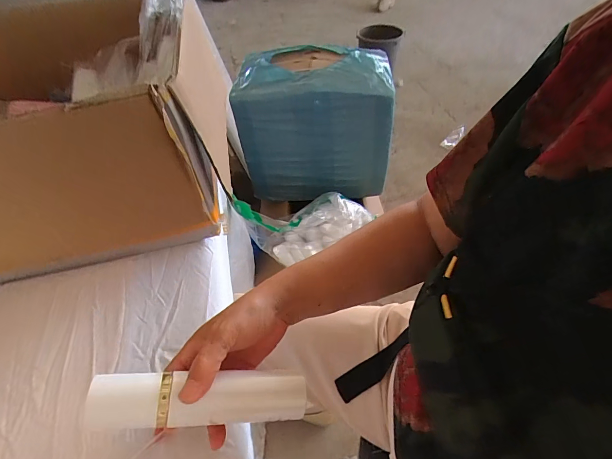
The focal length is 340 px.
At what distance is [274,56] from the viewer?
38.91 inches

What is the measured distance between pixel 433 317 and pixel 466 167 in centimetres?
12.6

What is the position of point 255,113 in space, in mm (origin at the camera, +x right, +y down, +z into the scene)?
(-132, -303, 883)

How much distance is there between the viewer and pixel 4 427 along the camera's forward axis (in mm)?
328

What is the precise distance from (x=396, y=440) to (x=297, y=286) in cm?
18.8

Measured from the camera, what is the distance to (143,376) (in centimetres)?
27.8

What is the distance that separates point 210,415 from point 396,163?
4.894ft

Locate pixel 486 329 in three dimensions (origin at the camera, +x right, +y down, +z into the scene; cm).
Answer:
(12.0, 6.6, 22.5)

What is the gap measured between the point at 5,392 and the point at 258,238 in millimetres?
555

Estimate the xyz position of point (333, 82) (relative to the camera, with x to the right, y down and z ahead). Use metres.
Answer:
(0.071, -0.371, 0.860)

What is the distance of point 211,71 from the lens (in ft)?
1.909

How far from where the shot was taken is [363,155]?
3.274 ft

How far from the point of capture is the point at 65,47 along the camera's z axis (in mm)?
548

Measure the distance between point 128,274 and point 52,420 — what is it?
0.543 ft

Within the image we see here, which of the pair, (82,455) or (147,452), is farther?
(82,455)

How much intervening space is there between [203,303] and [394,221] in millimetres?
247

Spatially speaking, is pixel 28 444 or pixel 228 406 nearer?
pixel 228 406

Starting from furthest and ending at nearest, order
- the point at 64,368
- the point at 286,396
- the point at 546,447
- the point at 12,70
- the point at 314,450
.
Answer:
the point at 314,450 → the point at 12,70 → the point at 64,368 → the point at 286,396 → the point at 546,447

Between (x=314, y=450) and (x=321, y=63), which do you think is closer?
(x=314, y=450)

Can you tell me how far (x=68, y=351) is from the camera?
370 mm

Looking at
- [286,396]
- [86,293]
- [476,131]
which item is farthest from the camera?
[86,293]

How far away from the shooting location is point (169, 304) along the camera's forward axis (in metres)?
0.414

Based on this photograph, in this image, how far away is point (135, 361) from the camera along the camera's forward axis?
14.44 inches
